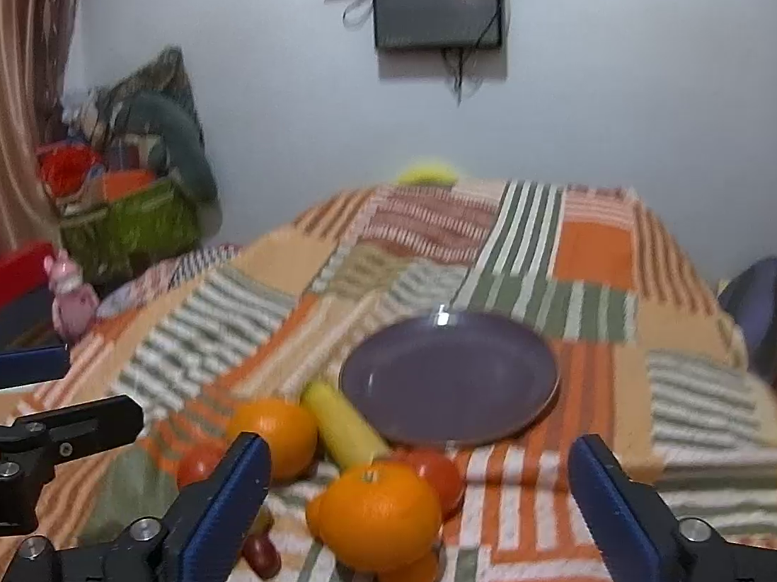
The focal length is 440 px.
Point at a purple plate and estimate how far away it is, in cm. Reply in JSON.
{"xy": [458, 378], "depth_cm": 39.3}
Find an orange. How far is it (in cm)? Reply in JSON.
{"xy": [289, 429], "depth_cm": 28.7}
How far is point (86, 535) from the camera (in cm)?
21.0
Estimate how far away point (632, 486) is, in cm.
8.4
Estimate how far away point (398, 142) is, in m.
1.38
